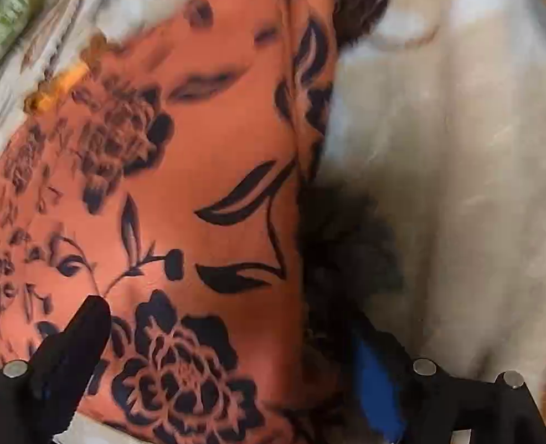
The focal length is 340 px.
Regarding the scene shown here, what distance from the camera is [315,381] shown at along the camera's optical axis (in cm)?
10.1

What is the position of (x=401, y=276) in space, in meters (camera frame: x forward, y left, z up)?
(0.101, -0.041, -0.017)

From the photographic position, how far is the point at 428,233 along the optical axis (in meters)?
0.098

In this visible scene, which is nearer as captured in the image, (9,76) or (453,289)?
(453,289)

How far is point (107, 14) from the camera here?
0.260 metres

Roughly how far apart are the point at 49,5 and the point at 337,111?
591mm

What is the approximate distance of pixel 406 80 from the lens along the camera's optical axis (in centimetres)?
10.8

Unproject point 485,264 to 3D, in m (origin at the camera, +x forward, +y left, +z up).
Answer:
(0.085, -0.062, -0.013)

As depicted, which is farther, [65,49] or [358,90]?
[65,49]

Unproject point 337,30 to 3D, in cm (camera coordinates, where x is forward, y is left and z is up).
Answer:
(13.2, -3.2, 8.3)

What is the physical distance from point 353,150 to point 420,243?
4.1cm

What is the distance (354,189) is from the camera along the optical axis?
0.115 meters

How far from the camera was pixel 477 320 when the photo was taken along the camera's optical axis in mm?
83

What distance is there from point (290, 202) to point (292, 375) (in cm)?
5.3

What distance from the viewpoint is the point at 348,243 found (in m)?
0.113

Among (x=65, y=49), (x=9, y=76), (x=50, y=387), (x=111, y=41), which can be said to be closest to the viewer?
(x=50, y=387)

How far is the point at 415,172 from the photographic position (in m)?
0.103

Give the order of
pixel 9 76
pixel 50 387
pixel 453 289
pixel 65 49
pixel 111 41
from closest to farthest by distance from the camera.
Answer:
1. pixel 50 387
2. pixel 453 289
3. pixel 111 41
4. pixel 65 49
5. pixel 9 76

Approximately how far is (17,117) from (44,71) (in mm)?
68

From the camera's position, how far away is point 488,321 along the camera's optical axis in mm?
81

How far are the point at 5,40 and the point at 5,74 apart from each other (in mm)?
76

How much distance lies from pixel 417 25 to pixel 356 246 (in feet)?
0.282

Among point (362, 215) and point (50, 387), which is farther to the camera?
point (362, 215)
